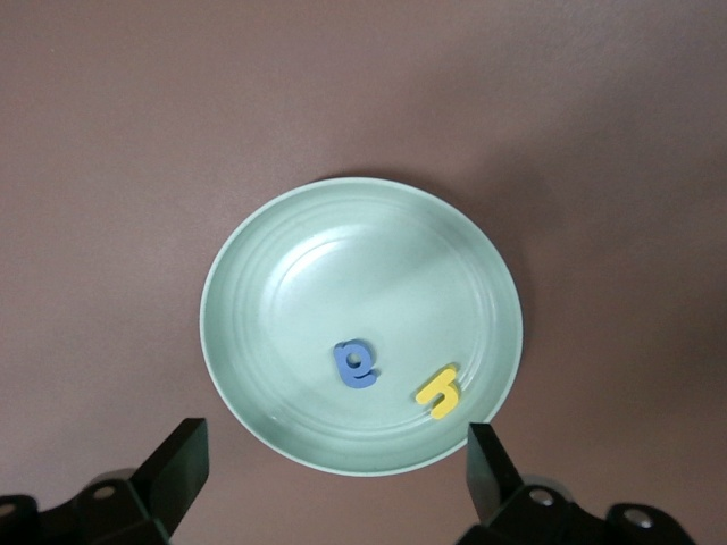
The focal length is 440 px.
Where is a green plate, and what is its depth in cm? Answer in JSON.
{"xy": [283, 260], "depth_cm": 28.2}
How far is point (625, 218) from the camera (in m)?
0.268
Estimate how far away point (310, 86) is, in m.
0.258
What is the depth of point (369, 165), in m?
0.268
